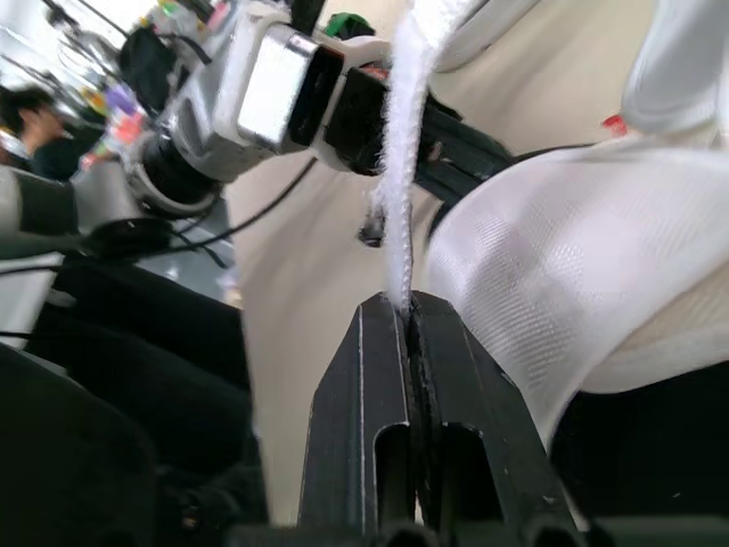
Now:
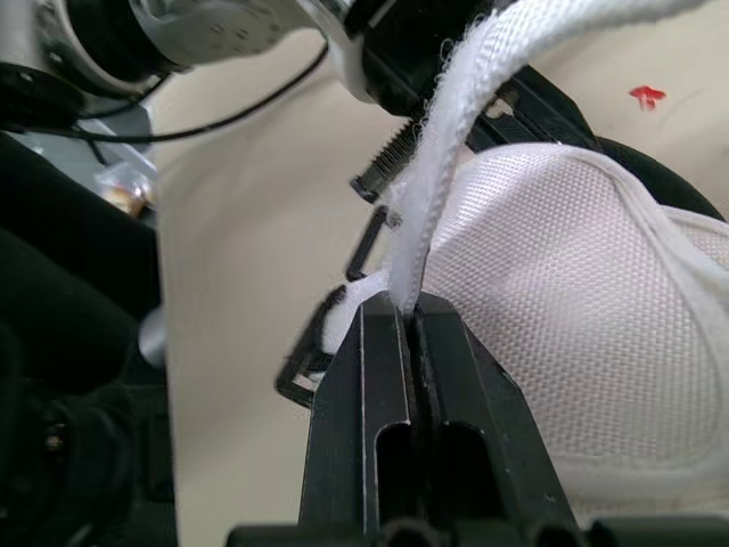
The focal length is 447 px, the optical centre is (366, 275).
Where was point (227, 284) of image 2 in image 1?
[292, 351]
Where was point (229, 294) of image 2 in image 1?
[294, 359]
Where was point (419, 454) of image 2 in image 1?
on the gripper
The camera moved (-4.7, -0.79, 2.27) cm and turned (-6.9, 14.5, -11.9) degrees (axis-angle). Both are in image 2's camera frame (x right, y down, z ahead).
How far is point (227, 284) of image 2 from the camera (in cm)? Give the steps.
In image 1: (292, 351)
Lens distortion: small
Corrected for the turn = (292, 351) rotated by (6.9, -14.5, 11.9) degrees = (160, 270)
Shift in x = 160 − 227 = -67 px
Pixels from centre = 160 − 366 = -206 px
Depth = (focal length × move right − pixels from centre × move ahead) ÷ shift = (447 × (-4.7) − (-206) × 2.27) ÷ (-67) = (-2100.9 − (-467.62)) ÷ (-67) = -1633.28 ÷ (-67) = 24.4 cm
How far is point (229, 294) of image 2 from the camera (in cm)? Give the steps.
In image 1: (294, 359)
Lens distortion: small
Corrected for the turn = (294, 359) rotated by (6.9, -14.5, 11.9) degrees = (161, 279)
Shift in x = 161 − 229 = -68 px
Pixels from centre = 161 − 366 = -205 px
Depth = (focal length × move right − pixels from centre × move ahead) ÷ shift = (447 × (-4.7) − (-205) × 2.27) ÷ (-68) = (-2100.9 − (-465.35)) ÷ (-68) = -1635.55 ÷ (-68) = 24.1 cm
